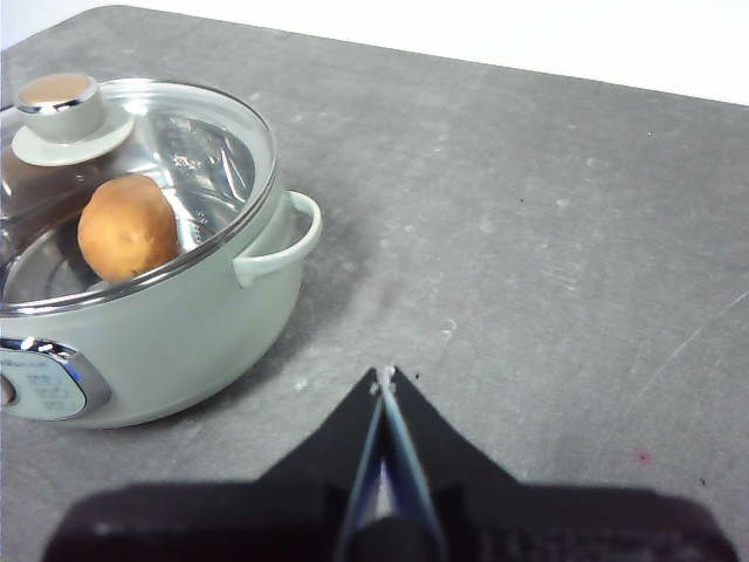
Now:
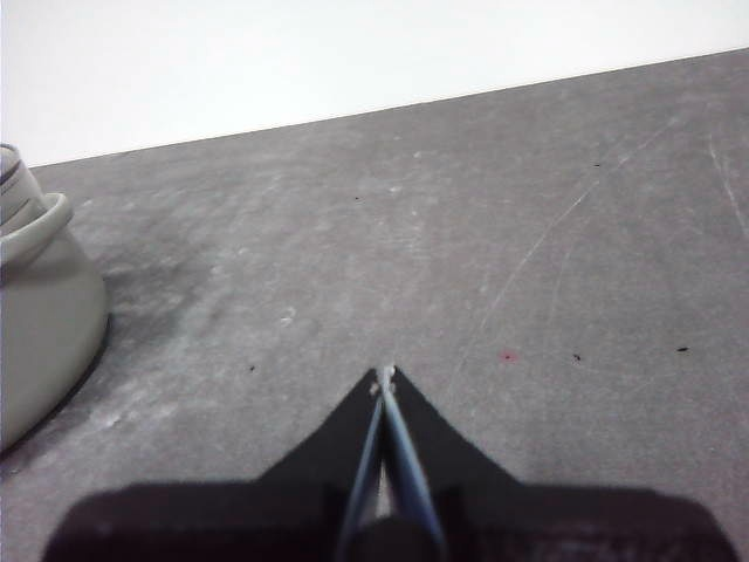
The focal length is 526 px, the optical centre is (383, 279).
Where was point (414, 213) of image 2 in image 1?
[578, 246]
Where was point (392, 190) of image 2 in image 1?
[559, 203]
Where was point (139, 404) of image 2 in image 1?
[323, 376]
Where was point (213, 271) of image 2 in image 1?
[382, 244]
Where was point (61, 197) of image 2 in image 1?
[317, 211]
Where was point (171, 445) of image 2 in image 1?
hidden
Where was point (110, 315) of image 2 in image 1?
hidden
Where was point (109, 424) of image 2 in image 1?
[298, 387]
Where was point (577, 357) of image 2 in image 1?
[703, 482]
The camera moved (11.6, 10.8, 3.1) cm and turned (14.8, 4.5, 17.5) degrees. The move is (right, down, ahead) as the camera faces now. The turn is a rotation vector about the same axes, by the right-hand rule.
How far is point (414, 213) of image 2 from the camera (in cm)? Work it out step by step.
In image 1: (578, 246)
Lens distortion: small
Corrected for the turn = (578, 246) rotated by (-14.8, -4.5, -17.5) degrees = (535, 330)
Parallax in x = 535 - 414 = 121 px
Pixels from centre = 535 - 383 = 152 px
Depth = (focal length * move right - pixels from centre * move ahead) / parallax = (526 * 11.6 - 152 * 3.1) / 121 = (6101.6 - 471.2) / 121 = 5630.4 / 121 = 46.5 cm
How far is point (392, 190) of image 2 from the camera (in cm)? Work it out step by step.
In image 1: (559, 203)
Lens distortion: small
Corrected for the turn = (559, 203) rotated by (-14.8, -4.5, -17.5) degrees = (503, 296)
Parallax in x = 503 - 392 = 111 px
Pixels from centre = 503 - 383 = 120 px
Depth = (focal length * move right - pixels from centre * move ahead) / parallax = (526 * 11.6 - 120 * 3.1) / 111 = (6101.6 - 372) / 111 = 5729.6 / 111 = 51.6 cm
